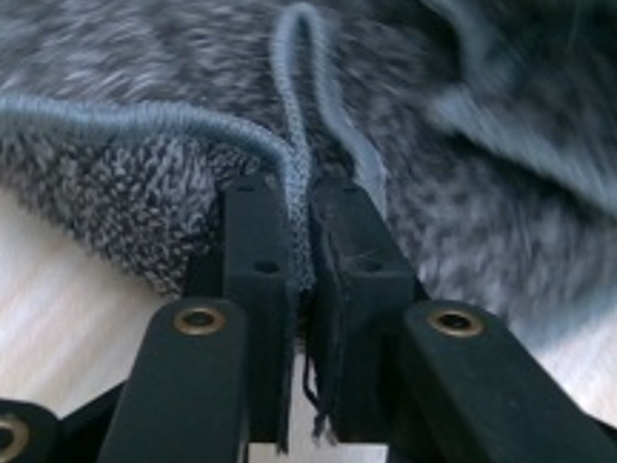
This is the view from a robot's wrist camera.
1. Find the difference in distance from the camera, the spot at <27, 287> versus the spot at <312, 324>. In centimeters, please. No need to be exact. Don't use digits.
Two centimetres
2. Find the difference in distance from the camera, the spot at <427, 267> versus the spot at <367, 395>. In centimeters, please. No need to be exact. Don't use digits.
Three centimetres
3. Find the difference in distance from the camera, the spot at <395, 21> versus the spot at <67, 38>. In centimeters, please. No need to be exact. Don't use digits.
Two centimetres
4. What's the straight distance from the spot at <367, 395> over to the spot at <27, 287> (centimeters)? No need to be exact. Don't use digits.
Seven centimetres
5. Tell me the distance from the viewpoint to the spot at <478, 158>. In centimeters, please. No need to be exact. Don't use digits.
Twelve centimetres
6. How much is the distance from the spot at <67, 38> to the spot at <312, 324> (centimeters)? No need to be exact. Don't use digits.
Seven centimetres
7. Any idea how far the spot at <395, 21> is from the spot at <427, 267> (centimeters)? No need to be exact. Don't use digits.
Six centimetres
